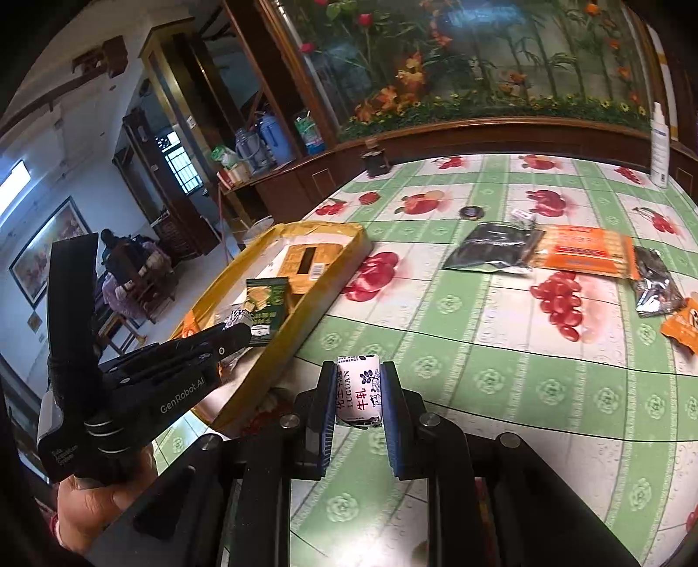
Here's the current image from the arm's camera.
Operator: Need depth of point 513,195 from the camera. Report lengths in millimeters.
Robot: The camera is 335 mm from point 513,195.
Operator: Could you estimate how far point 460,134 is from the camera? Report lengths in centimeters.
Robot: The depth is 96.5 cm.
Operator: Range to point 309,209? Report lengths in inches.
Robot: It's roughly 60.8 in from the lens.
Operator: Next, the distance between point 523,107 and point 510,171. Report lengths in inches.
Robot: The distance is about 31.9 in.
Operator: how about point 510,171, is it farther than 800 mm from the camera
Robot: no
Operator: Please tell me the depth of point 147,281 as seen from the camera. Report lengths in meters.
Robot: 2.407 m or so.
